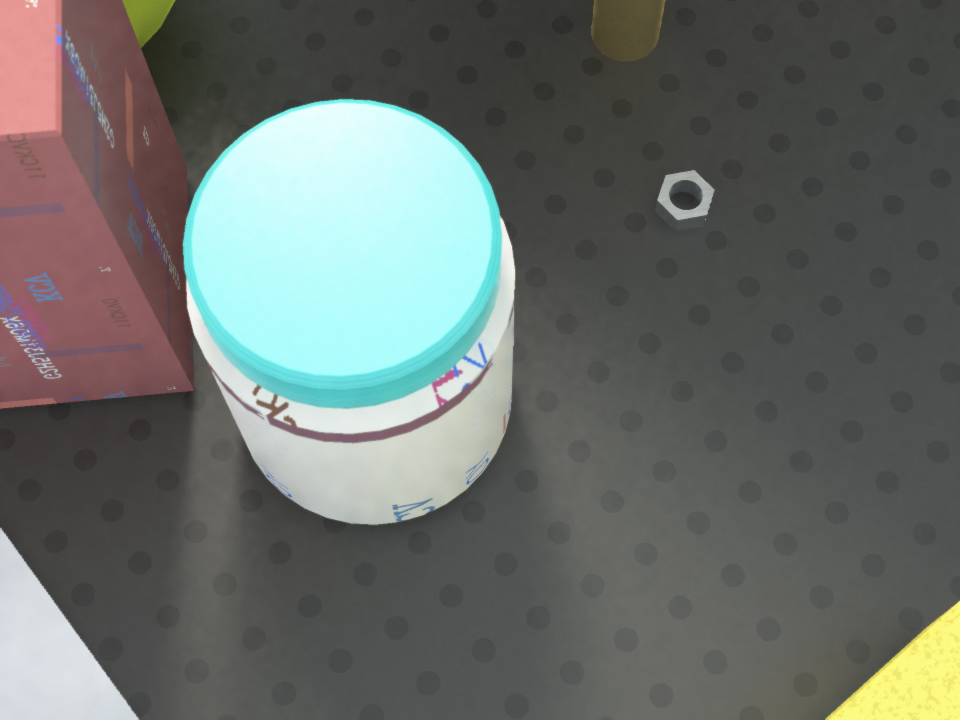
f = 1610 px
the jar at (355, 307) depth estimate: 30 cm
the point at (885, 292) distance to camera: 40 cm
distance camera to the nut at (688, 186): 41 cm
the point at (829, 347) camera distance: 40 cm
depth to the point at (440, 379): 31 cm
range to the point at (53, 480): 39 cm
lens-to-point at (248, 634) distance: 37 cm
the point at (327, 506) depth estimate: 37 cm
